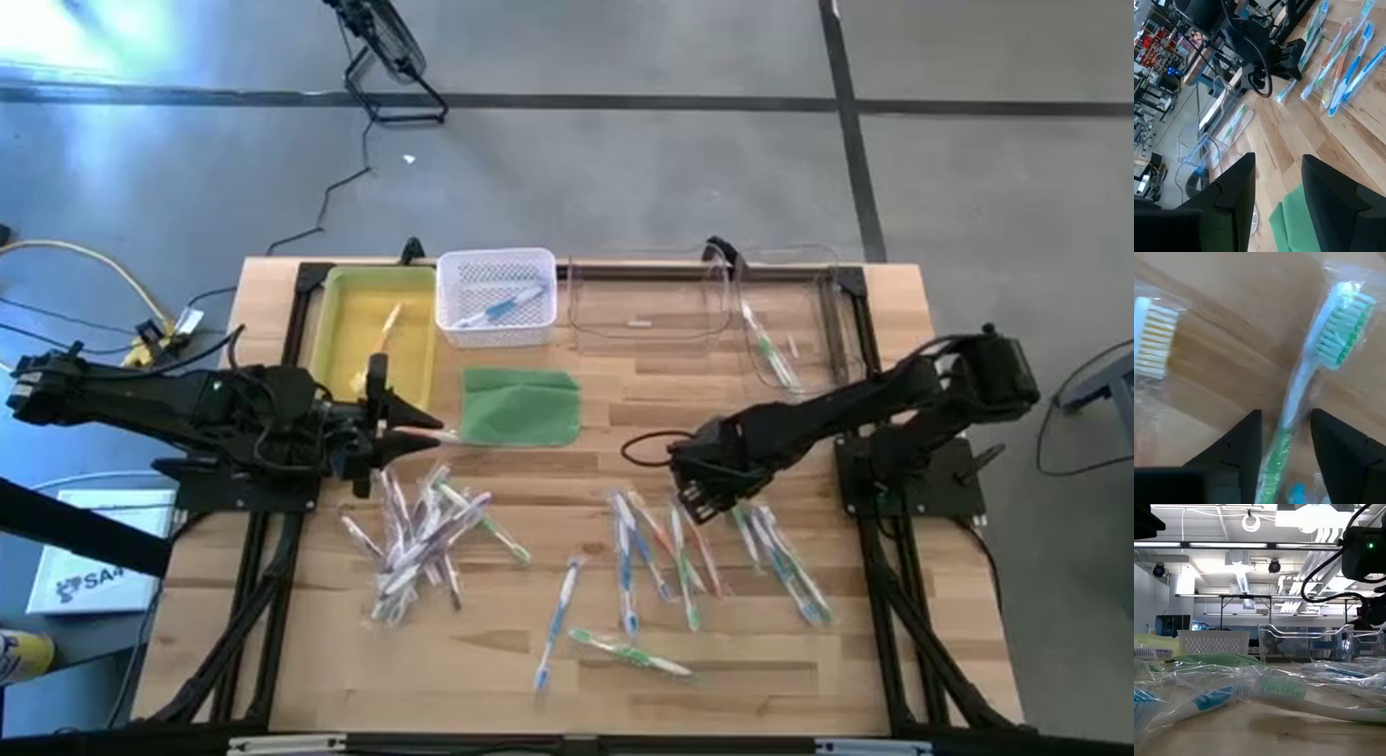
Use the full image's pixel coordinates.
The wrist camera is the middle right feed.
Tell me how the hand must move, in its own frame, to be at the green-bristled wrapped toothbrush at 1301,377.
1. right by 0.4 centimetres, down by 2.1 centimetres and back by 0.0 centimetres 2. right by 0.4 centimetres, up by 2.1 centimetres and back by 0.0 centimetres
2. right by 0.4 centimetres, up by 2.1 centimetres and back by 0.0 centimetres
